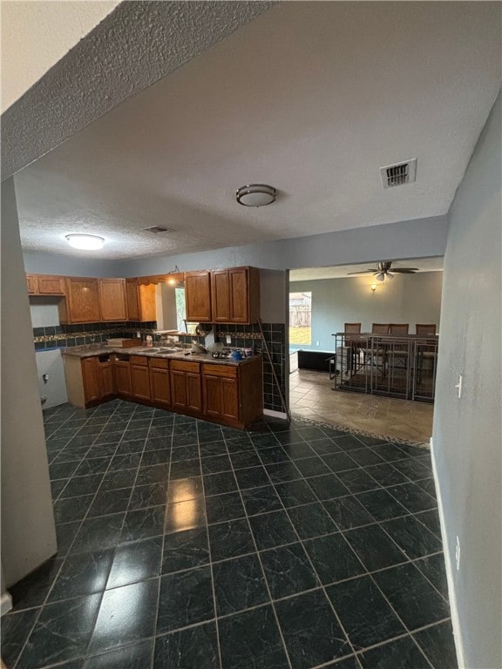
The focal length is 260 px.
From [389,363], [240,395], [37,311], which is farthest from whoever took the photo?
[389,363]

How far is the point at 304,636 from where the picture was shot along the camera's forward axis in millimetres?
1333

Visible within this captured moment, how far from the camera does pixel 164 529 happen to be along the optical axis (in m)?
1.98

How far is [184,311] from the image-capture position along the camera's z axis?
508 cm

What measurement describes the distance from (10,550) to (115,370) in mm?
3288

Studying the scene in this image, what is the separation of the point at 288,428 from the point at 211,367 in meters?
1.34

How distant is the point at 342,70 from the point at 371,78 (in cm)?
13

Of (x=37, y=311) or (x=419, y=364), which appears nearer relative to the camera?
(x=37, y=311)

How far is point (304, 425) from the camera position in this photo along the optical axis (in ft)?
12.1

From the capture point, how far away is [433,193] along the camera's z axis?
2.10 meters

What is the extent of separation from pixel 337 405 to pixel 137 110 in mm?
4484

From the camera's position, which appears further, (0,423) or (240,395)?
(240,395)

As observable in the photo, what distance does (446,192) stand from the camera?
2.08 meters

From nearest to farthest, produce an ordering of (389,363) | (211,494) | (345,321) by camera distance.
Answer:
(211,494)
(389,363)
(345,321)

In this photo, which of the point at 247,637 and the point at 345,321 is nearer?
the point at 247,637

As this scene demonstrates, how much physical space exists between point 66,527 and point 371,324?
27.9 feet

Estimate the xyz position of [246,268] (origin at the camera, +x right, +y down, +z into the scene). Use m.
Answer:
(-0.07, -0.90, 3.59)

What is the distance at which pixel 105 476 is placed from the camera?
2.60 m

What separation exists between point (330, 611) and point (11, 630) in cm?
169

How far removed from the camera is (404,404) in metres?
4.53

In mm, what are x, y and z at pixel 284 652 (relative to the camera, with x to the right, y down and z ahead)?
(162, 1535, 1274)

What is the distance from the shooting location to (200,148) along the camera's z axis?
1.45 metres

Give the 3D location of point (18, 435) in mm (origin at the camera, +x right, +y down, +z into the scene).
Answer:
(-1409, 611, 1600)
